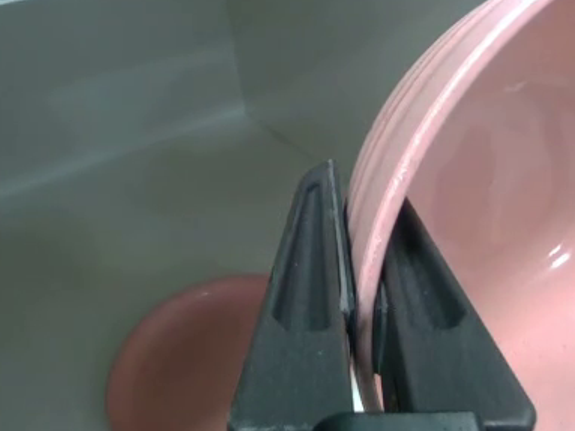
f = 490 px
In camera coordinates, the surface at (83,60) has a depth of 582 mm.
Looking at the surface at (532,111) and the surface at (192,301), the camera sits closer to the surface at (532,111).
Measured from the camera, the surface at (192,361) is 365 mm away.
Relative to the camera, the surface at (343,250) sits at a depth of 92 mm.
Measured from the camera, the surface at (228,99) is 701 mm away.
